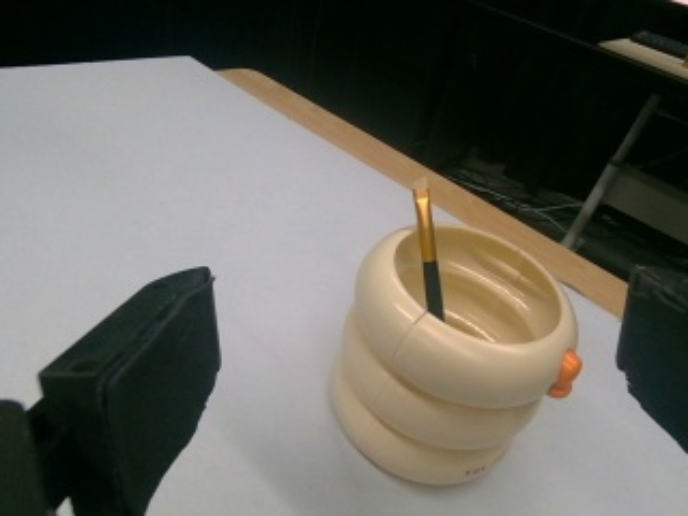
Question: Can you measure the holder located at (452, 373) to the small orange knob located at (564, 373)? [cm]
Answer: About 4.8 centimetres.

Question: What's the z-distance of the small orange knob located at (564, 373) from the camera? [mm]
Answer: Around 184 millimetres.

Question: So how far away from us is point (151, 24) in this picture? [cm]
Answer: It's 126.9 centimetres away.

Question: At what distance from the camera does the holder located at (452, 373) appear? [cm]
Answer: I'd estimate 17.7 centimetres.

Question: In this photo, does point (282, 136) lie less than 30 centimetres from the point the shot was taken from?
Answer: No.

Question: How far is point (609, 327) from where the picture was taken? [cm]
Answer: Its depth is about 35.6 centimetres.

